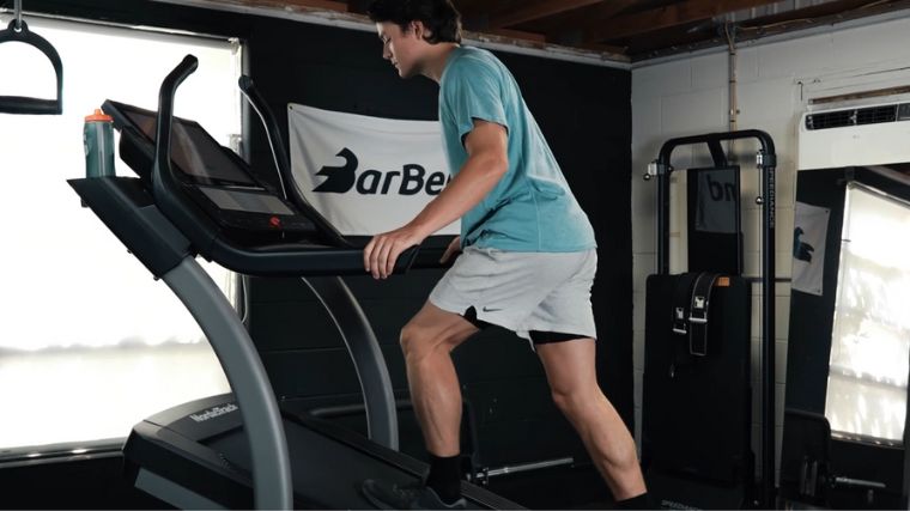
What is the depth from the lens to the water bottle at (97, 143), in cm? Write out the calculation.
Edge pixels: (97, 108), (100, 176)
Actual size across the view ≈ 17.2 cm
Apparent size = √((100 − 97)² + (176 − 108)²) = 68 px
Focal length ≈ 1000 px
Depth = focal length × actual size ÷ apparent size = 1000 × 17.2 ÷ 68 = 252.9 cm
